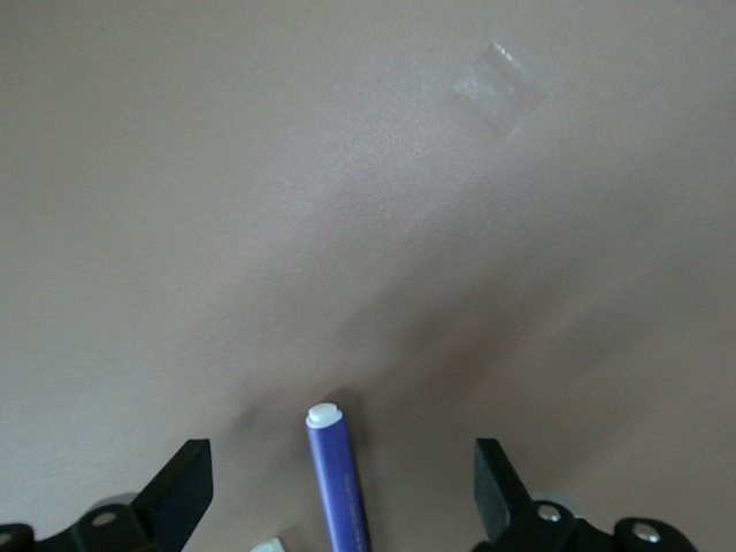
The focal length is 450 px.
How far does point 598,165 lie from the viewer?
0.517 feet

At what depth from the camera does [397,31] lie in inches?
6.13

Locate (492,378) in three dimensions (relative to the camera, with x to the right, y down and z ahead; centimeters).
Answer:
(4.7, 3.8, 17.2)

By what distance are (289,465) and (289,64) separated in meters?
0.153

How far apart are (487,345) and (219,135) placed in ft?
0.418

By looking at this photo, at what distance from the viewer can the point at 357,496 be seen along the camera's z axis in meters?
0.178

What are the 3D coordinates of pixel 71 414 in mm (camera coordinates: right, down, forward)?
(-123, 55, 182)

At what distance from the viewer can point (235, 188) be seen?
6.54 inches

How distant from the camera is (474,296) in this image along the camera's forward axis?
0.167 m

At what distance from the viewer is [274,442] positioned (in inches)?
7.01

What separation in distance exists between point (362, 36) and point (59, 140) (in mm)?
121

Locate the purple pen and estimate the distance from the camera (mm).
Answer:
[337, 481], 172 mm

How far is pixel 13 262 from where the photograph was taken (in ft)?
0.574

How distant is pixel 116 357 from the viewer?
0.582ft

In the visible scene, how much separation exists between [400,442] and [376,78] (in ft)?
0.452
